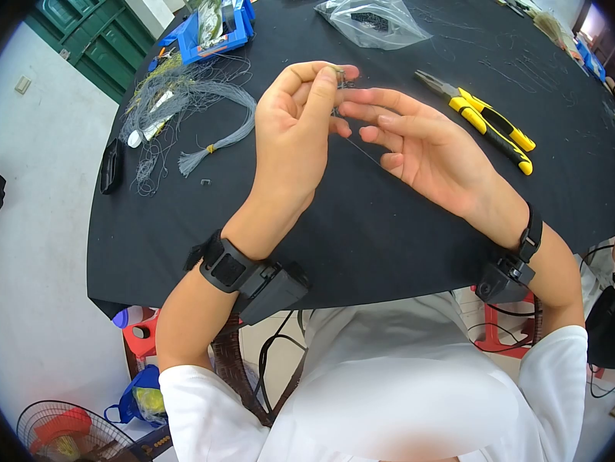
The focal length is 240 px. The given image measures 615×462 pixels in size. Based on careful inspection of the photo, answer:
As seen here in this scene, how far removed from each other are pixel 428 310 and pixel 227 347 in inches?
12.46

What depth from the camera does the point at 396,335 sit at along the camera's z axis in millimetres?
279

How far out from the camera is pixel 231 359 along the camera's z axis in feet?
0.93

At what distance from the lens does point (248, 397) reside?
0.26 metres

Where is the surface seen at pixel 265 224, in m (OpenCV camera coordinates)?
(-0.029, -0.004, 0.159)

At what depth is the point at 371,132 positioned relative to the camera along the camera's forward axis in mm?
152

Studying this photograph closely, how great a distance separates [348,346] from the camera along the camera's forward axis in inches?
10.39

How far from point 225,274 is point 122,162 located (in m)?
0.35

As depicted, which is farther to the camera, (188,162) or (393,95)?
(188,162)

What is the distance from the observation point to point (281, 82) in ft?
0.47

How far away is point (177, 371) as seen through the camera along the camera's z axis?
17.7 centimetres

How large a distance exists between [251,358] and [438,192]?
1.05 m

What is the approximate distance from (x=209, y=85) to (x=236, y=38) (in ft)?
0.32

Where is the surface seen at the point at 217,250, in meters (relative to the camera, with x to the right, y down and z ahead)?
(-0.067, 0.014, 0.164)

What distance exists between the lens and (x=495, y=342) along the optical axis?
625 mm

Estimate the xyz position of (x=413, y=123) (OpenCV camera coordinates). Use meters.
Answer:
(0.077, -0.079, 0.146)

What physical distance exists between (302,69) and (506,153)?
0.857 ft

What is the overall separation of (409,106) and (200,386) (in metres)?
0.32

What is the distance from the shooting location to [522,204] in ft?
0.45
